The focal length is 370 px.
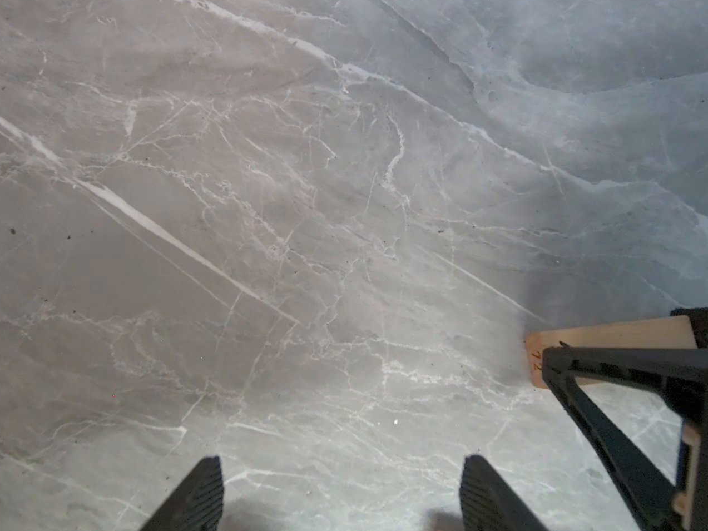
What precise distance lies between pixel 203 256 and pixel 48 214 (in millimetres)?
82

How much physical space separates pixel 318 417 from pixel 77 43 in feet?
0.77

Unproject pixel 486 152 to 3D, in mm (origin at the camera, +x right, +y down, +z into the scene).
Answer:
(73, -59, 211)

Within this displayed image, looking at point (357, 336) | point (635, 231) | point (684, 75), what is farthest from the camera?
point (684, 75)

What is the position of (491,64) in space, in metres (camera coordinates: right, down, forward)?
(0.080, -0.110, 0.222)

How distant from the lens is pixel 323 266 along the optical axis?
0.19 meters

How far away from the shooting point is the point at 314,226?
0.642ft

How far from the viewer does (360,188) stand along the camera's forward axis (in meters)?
0.20

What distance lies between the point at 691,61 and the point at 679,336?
16.2 cm

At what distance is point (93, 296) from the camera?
181 mm

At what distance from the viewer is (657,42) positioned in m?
0.23

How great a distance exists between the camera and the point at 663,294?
0.662 ft

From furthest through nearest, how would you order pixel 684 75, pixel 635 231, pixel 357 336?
pixel 684 75
pixel 635 231
pixel 357 336

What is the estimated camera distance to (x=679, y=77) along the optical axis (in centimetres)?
23.0

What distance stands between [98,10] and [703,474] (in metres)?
0.32

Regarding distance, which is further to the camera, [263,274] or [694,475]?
[263,274]

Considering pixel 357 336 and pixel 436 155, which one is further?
pixel 436 155

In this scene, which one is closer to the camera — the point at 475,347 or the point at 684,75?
the point at 475,347

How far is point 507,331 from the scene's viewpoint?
0.629 ft

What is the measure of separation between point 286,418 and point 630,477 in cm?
13.4

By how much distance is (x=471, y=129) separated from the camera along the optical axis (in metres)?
0.21

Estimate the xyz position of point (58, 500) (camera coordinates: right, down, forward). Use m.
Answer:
(-0.132, 0.098, 0.163)
